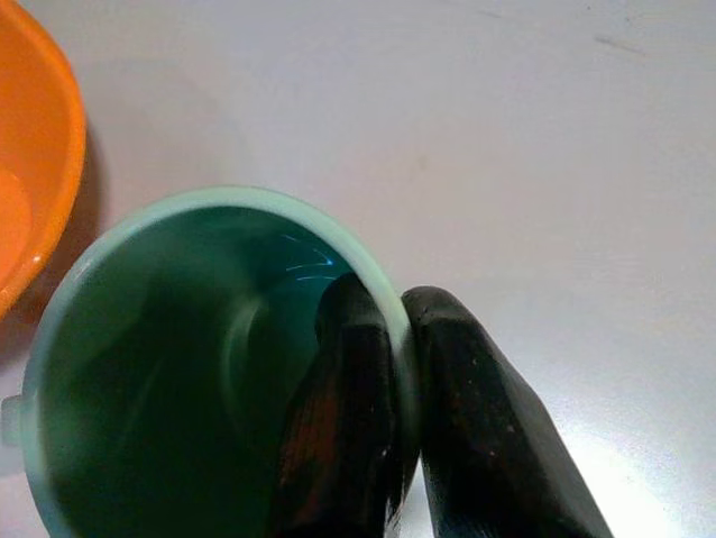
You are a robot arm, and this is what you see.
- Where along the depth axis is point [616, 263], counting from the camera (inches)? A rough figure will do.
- approx. 7in
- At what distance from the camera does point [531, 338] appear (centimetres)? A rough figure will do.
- approx. 17cm
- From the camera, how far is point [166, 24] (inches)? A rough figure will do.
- approx. 9in
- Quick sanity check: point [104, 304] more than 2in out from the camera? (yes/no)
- yes
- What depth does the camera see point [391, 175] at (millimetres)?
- approx. 199mm
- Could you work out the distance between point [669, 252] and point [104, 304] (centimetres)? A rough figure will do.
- approx. 20cm
